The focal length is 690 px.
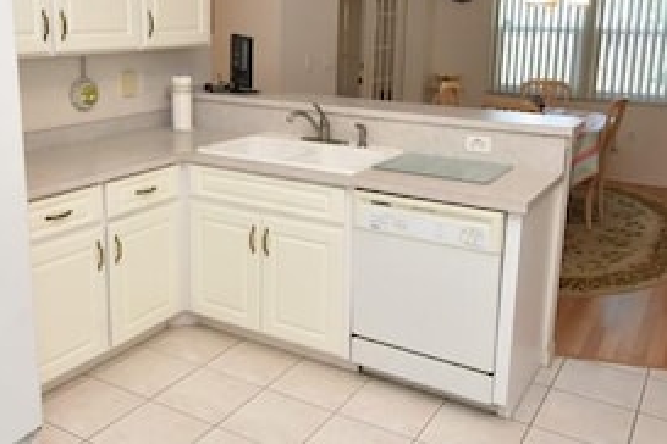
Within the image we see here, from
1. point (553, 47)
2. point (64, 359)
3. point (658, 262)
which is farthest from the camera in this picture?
point (553, 47)

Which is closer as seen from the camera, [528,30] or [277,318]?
[277,318]

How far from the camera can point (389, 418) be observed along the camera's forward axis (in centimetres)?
271

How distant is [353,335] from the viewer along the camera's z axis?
9.44 ft

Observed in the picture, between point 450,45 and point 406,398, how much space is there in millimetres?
4952

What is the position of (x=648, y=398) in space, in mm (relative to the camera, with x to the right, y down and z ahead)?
(1227, 676, 2916)

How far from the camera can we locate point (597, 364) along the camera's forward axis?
317 cm

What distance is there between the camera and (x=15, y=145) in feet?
6.59

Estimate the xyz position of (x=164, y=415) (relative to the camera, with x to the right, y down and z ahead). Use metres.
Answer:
(-0.64, 0.71, 2.64)

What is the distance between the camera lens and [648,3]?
6.13 metres

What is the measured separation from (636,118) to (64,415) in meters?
5.57

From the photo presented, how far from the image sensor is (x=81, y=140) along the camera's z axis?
3265 millimetres

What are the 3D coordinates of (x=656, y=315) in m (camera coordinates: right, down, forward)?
(1.61, 0.45, 3.68)

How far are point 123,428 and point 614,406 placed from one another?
187 cm

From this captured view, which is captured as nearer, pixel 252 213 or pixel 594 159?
pixel 252 213

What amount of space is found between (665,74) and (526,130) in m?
4.12

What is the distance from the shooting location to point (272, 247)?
2941 millimetres

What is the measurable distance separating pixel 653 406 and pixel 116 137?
2634 millimetres

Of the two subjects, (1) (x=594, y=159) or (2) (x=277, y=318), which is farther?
(1) (x=594, y=159)

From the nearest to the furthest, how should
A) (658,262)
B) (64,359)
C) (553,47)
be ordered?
1. (64,359)
2. (658,262)
3. (553,47)

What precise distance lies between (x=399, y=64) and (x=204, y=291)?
4.09 meters

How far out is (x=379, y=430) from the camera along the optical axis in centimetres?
263

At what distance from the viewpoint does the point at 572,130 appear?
2.84 m
